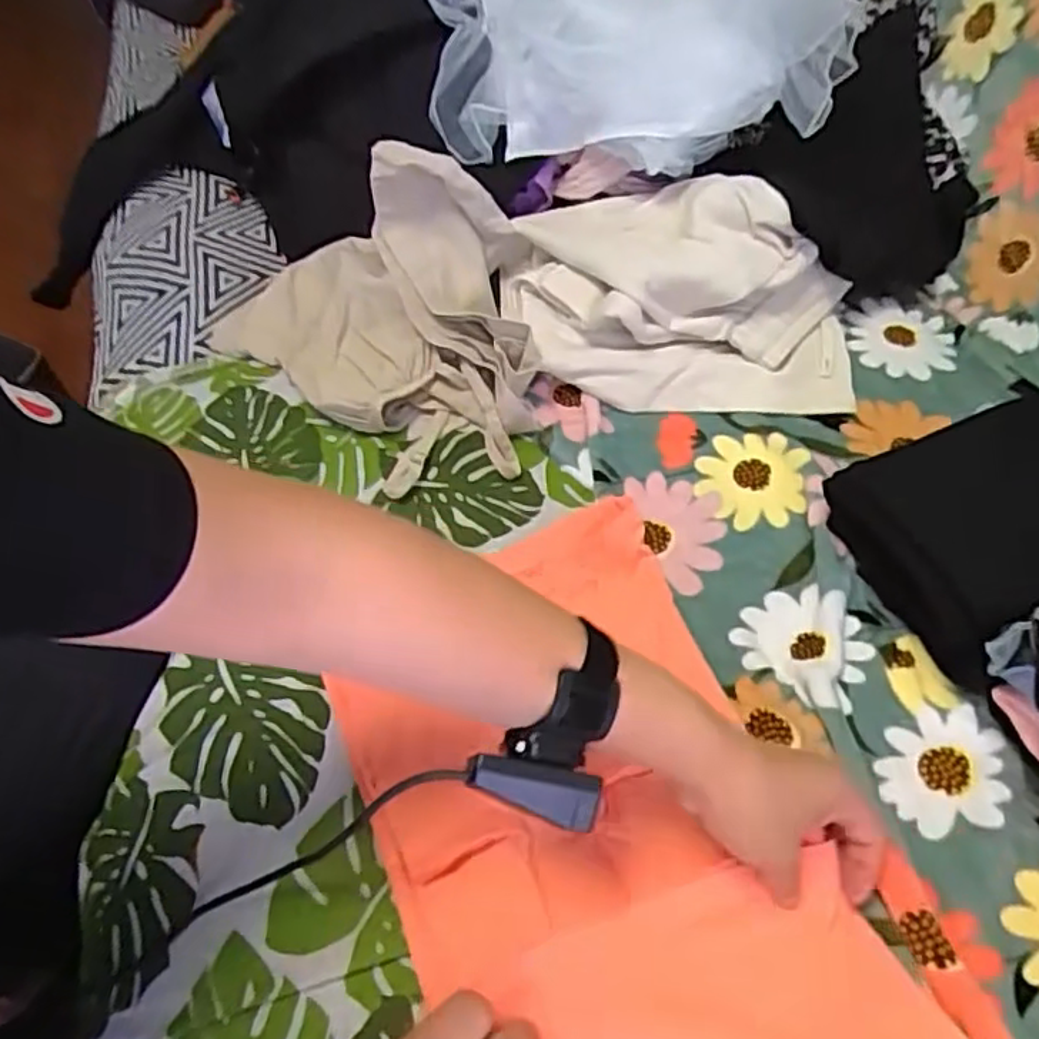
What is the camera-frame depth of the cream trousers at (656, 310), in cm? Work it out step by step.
Edges: (499, 290), (848, 290)
Real span across the line of sight: about 32.5 cm
Span in pixels = 848 - 499 = 349 px
Focal length: about 800 px
Distance from the camera = focal length * real span / span in pixels = 800 * 32.5 / 349 = 74.5 cm
